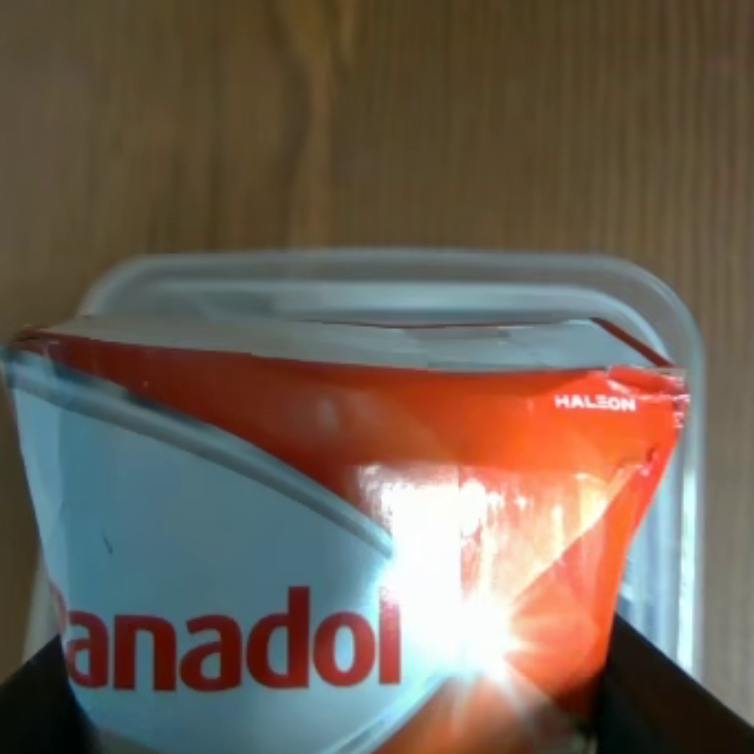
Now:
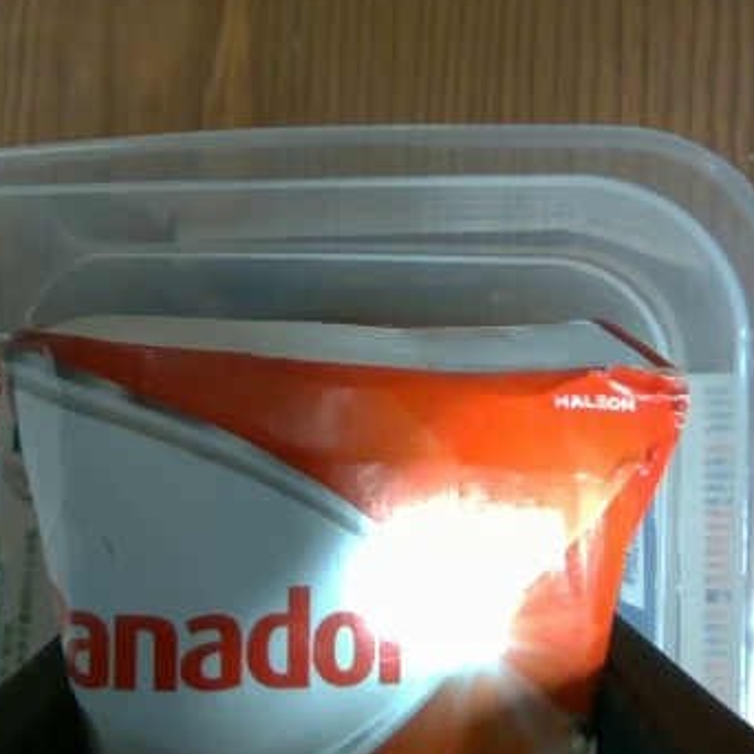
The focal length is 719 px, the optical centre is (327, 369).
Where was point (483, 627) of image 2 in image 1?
moved
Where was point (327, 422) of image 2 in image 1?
moved
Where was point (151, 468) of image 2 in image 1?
moved
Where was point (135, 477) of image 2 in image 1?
moved
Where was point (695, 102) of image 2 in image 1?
[683, 209]
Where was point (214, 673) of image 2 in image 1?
moved
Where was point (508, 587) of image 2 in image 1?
moved
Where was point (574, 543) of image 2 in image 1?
moved
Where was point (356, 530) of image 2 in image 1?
moved
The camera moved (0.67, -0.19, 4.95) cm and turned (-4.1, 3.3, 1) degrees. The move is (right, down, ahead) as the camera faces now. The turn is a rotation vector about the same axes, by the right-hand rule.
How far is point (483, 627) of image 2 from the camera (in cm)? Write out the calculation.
Same point in image 1: it moved, so can't triangulate
Depth ~ 6.8 cm
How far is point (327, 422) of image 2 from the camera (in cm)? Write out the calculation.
Same point in image 1: it moved, so can't triangulate
Depth ~ 6.5 cm
